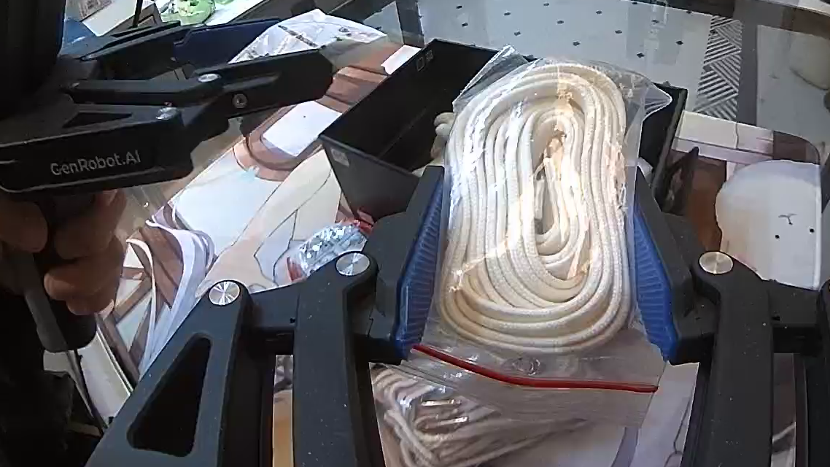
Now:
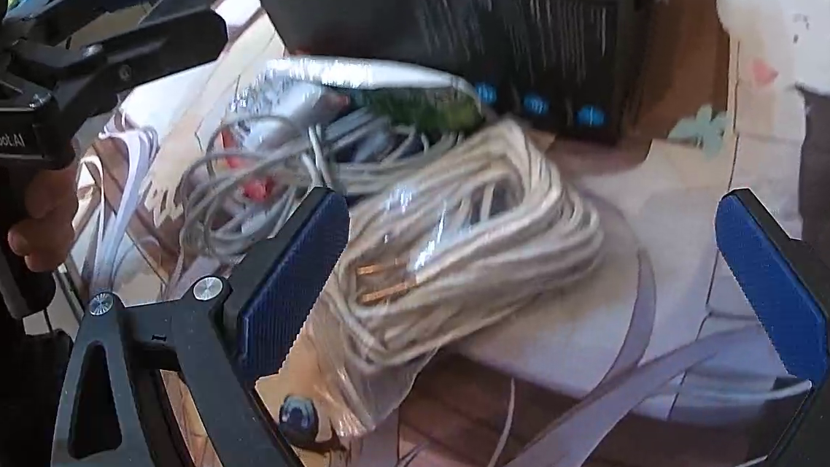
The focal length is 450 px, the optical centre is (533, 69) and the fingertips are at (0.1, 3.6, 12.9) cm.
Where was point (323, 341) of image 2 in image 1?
[388, 451]
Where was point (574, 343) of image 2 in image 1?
[574, 466]
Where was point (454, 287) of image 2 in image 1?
[495, 426]
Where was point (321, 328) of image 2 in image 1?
[393, 446]
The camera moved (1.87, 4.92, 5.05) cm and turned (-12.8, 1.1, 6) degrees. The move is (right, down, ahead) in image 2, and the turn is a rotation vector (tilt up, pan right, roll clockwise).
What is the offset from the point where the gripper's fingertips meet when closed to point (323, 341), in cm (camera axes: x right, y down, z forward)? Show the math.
Match in image 1: (388, 451)
Lens distortion: too large to triangulate
Estimated depth ≈ 11.4 cm
Right of the camera ≈ -6.8 cm
Down from the camera ≈ 8.8 cm
Offset = (right, down, depth) - fingertips = (-6.8, 8.8, 11.4) - (0.1, 3.6, 12.9) = (-6.9, 5.2, -1.5) cm
Would closing now pinch that exact spot? no
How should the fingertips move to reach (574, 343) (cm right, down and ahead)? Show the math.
Match in image 1: (574, 466)
Lens distortion: too large to triangulate
Estimated depth ≈ 12.4 cm
Right of the camera ≈ 1.3 cm
Down from the camera ≈ 8.8 cm
Offset = (right, down, depth) - fingertips = (1.3, 8.8, 12.4) - (0.1, 3.6, 12.9) = (1.2, 5.2, -0.5) cm
Would closing now pinch that exact spot? no
